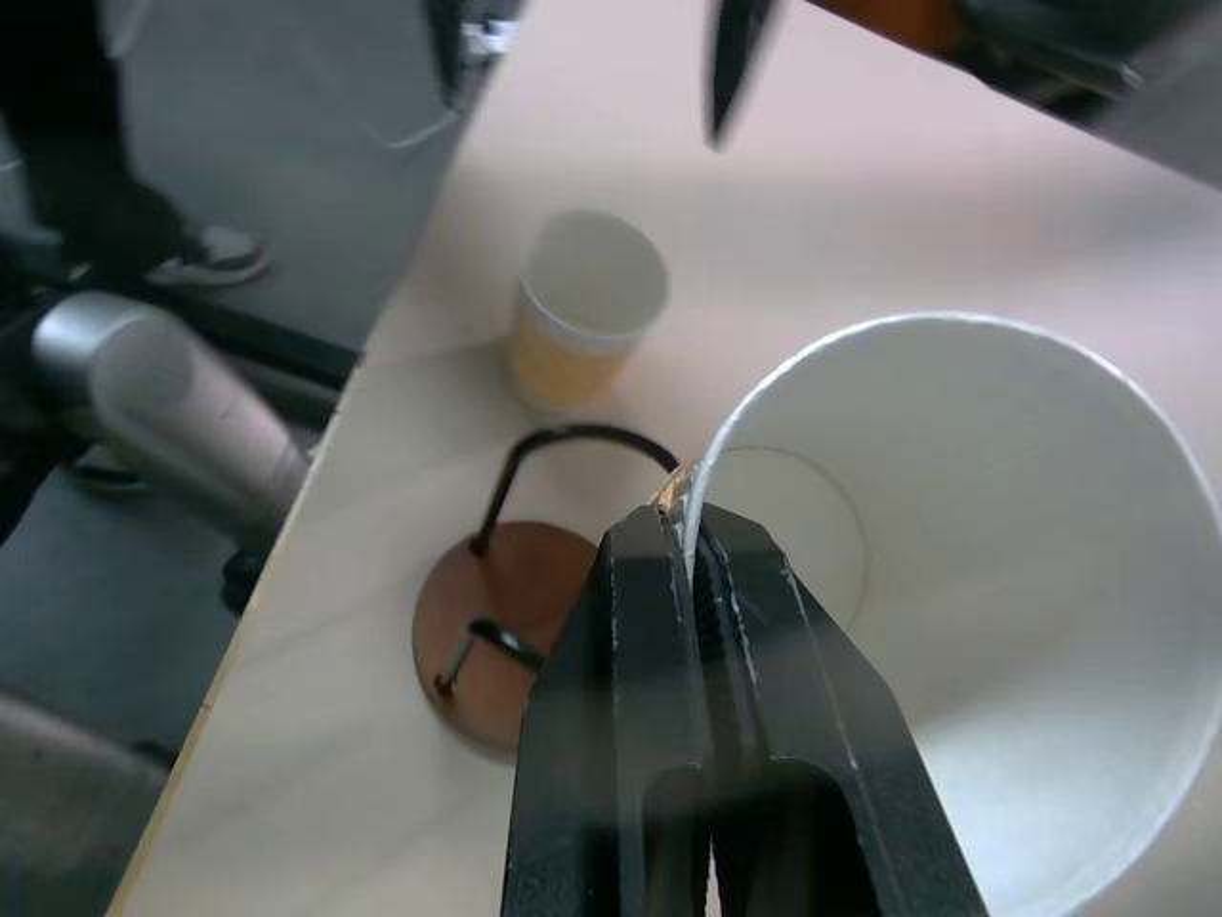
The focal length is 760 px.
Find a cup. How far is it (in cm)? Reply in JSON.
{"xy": [554, 358], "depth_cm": 35.7}
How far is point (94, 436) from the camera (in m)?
0.434
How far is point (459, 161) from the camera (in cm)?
46.2
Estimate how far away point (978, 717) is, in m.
0.114
